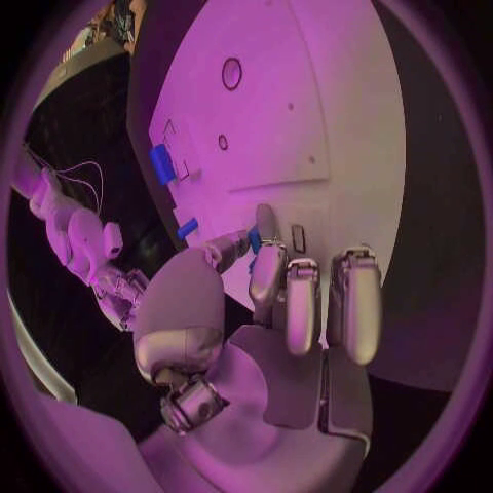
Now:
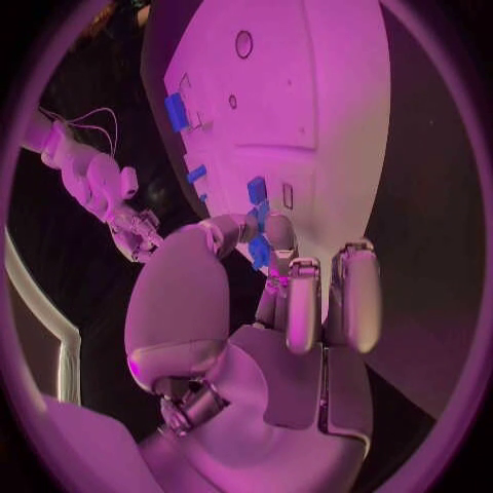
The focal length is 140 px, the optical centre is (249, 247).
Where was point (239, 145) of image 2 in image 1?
[234, 190]
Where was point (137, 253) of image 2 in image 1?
[126, 320]
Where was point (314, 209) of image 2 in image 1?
[331, 247]
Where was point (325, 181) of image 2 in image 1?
[341, 213]
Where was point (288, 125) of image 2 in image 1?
[293, 157]
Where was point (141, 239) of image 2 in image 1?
[130, 304]
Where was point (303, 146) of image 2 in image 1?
[314, 178]
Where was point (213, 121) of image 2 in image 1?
[201, 169]
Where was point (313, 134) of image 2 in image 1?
[325, 161]
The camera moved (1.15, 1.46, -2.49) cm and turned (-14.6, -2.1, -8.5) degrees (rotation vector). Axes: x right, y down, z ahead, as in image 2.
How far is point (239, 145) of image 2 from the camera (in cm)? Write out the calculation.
Match in image 1: (234, 190)
Lens distortion: too large to triangulate
Depth ≈ 15.9 cm
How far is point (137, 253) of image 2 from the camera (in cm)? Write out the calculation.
Match in image 1: (126, 320)
Lens distortion: too large to triangulate
Depth ≈ 26.2 cm
